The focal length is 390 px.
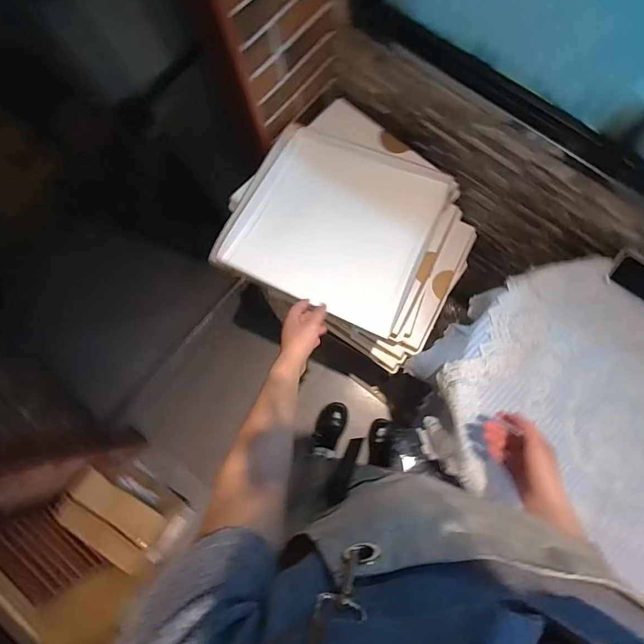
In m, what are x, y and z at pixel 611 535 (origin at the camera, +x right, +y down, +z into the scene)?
(0.474, 0.347, 0.613)

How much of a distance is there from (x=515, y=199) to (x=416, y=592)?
79.8cm

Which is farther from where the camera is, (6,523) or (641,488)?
(6,523)

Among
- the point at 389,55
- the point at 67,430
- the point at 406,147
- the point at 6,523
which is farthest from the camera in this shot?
the point at 67,430

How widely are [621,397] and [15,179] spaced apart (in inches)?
93.06

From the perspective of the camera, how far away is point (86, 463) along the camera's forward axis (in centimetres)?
119.8

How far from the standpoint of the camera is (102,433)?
1.459 metres

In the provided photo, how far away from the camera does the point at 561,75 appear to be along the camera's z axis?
0.579 metres

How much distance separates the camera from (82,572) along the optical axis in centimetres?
107.9

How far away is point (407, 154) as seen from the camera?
0.820m

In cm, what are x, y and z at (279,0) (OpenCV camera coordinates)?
(-6.8, -53.5, 62.9)

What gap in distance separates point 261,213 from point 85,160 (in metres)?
1.157

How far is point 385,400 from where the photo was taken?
143.4 cm

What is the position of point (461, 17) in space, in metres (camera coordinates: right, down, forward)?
(0.231, -0.502, 0.598)

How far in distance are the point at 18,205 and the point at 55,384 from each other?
3.294 ft

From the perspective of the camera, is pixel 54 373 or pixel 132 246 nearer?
pixel 54 373

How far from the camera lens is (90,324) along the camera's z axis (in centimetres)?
160.6

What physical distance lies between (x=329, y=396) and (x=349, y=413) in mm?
94

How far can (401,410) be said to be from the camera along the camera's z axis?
1.420 meters

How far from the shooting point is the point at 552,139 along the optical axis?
65.2cm

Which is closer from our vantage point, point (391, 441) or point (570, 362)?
point (570, 362)

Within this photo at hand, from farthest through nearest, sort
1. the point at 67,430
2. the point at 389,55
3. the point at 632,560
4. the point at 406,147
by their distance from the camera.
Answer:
the point at 67,430
the point at 406,147
the point at 389,55
the point at 632,560

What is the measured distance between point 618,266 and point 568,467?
0.385 meters
